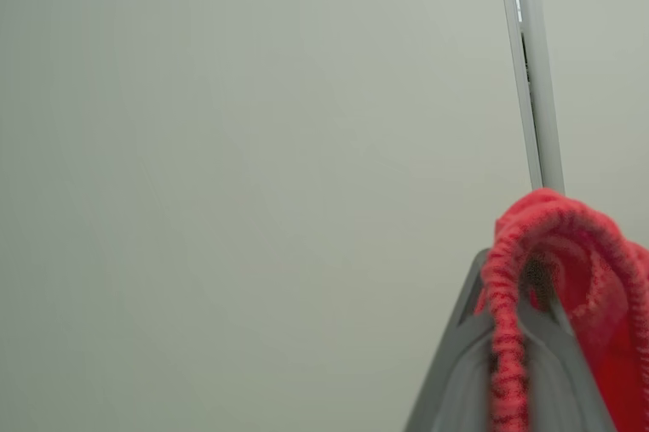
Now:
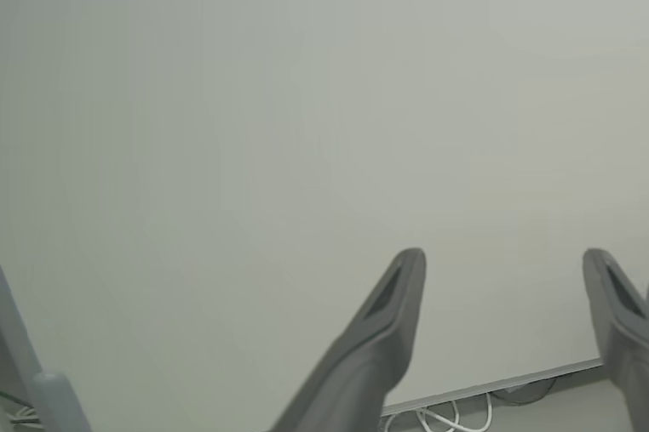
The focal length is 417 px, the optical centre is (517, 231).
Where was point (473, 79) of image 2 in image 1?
[317, 217]
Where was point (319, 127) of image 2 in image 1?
[152, 308]
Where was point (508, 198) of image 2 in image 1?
[384, 319]
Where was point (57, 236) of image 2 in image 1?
out of view
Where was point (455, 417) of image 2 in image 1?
out of view
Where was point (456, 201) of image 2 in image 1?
[327, 338]
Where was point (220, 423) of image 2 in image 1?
out of view
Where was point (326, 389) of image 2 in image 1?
on the gripper
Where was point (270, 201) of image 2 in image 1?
[108, 402]
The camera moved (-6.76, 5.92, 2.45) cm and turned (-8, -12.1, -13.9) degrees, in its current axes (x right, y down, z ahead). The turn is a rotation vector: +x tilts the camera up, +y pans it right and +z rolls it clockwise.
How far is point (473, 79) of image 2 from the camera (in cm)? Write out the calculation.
Same point in image 1: (317, 217)
Lens distortion: small
Without the rotation = (317, 217) rotated by (8, 12.1, 13.9) degrees = (428, 126)
Parallax in y = 126 - 79 = 47 px
Pixels from centre = 126 - 231 = -105 px
Depth = (focal length * move down - pixels from centre * move ahead) / parallax = (417 * 5.92 - (-105) * 2.45) / 47 = (2468.64 - (-257.25)) / 47 = 2725.89 / 47 = 58.0 cm
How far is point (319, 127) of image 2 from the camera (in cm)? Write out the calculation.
Same point in image 1: (152, 308)
Lens distortion: too large to triangulate
Depth by eye ≈ 52.7 cm
